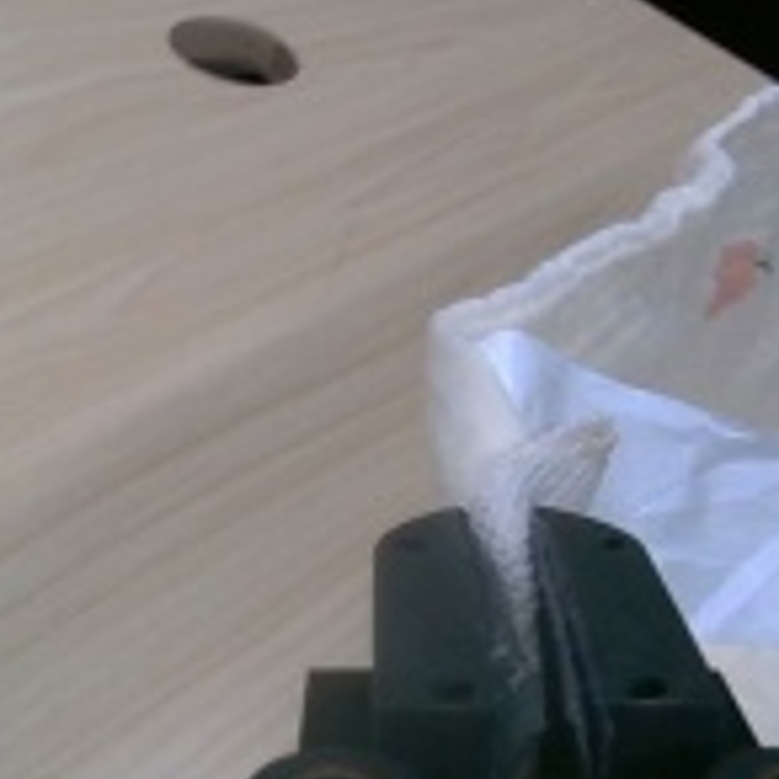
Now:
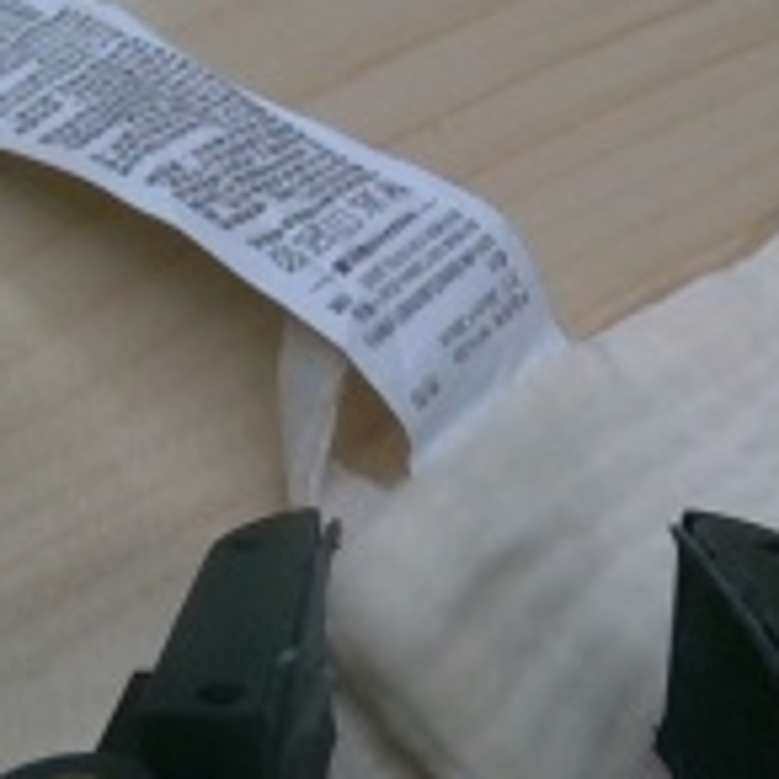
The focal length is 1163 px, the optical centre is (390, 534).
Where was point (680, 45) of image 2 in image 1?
[184, 516]
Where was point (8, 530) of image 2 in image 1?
out of view
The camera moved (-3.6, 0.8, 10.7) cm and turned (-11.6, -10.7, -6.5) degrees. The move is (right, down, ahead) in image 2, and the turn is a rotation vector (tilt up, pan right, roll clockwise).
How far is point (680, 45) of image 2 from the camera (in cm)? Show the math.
Same point in image 1: (184, 516)
Lens distortion: small
Corrected for the turn = (184, 516) rotated by (11.6, 10.7, 6.5) degrees = (418, 267)
Shift in x = 418 - 680 = -262 px
Pixels from centre = 418 - 390 = 28 px
Depth = (focal length * move right - pixels from centre * move ahead) / shift = (1163 * (-3.6) - 28 * 10.7) / (-262) = (-4186.8 - 299.6) / (-262) = -4486.4 / (-262) = 17.1 cm
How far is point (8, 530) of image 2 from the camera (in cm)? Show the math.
Same point in image 1: out of view, so can't triangulate
Depth by eye: about 11.6 cm
